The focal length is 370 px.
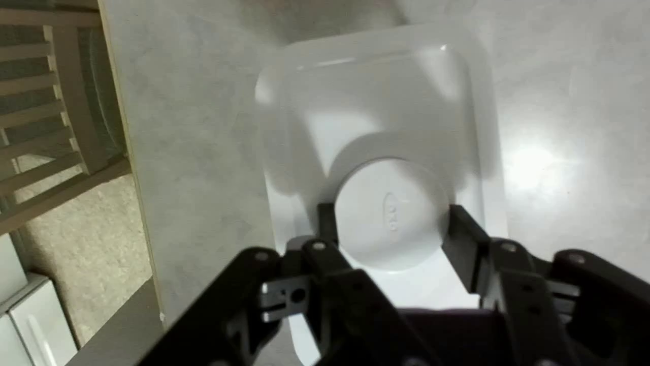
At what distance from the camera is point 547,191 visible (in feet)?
1.32

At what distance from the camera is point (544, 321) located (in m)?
0.08

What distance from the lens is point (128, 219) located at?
6.137 feet

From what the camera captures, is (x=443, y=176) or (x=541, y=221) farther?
(x=541, y=221)

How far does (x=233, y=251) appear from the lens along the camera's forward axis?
57.3 cm

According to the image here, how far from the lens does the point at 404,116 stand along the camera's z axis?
0.17 m

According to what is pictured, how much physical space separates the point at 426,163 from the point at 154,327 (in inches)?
34.03

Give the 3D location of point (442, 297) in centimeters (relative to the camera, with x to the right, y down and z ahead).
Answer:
(5.8, 5.6, 18.4)

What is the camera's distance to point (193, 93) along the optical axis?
1.536 ft

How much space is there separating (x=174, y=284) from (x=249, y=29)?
1.478 feet

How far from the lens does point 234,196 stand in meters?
0.52

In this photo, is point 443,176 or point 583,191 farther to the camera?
point 583,191

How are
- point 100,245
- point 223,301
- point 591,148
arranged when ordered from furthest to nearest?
point 100,245
point 591,148
point 223,301

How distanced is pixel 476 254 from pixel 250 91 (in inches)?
14.54

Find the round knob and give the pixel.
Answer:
(391, 213)

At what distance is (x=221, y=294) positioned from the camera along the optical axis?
9.8 cm

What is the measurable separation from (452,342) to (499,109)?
345mm

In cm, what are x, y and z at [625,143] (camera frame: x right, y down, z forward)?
(29.1, -4.0, 36.3)
